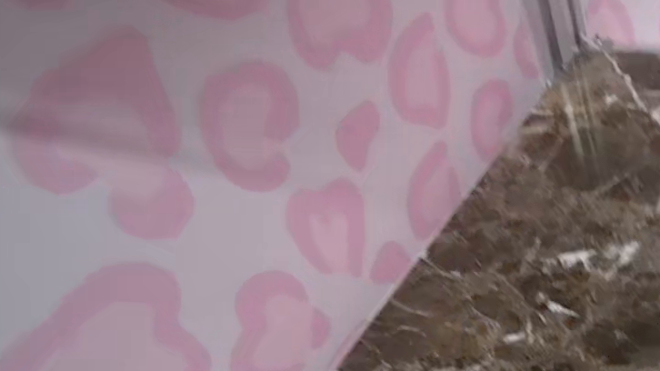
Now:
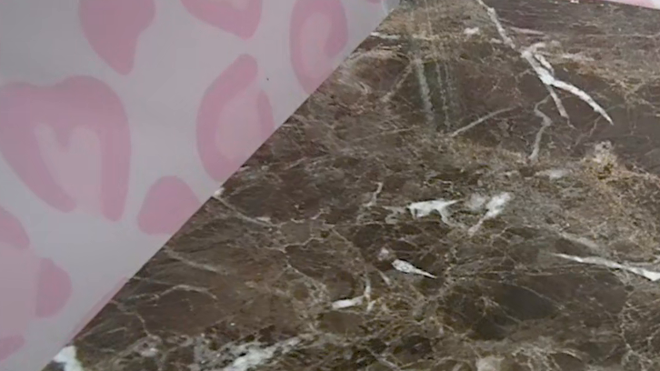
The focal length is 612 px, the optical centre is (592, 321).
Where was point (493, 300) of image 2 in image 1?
[623, 333]
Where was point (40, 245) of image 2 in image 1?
[314, 298]
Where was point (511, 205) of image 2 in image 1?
[639, 253]
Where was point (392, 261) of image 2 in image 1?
[546, 303]
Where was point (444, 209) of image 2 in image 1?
[586, 259]
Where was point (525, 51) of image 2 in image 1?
[655, 113]
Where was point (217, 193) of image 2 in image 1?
[424, 255]
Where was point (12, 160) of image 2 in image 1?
[299, 242]
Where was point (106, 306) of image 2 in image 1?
[357, 343]
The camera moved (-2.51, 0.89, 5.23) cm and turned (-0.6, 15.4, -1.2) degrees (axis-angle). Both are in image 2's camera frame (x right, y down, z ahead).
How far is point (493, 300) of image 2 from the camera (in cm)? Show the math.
Match in image 1: (623, 333)
Lens distortion: small
With the camera's turn undone = (623, 333) rotated by (0.6, -15.4, 1.2) degrees = (456, 326)
Parallax in x = 456 - 493 = -37 px
Pixels from centre = 456 - 592 = -136 px
Depth = (focal length * move right - pixels from centre * move ahead) / parallax = (612 * (-2.51) - (-136) * 5.23) / (-37) = (-1536.12 - (-711.28)) / (-37) = -824.84 / (-37) = 22.3 cm
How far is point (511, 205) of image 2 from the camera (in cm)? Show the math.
Match in image 1: (639, 253)
Lens distortion: small, but non-square pixels can throw off triangulation
Depth by eye ~ 26.4 cm
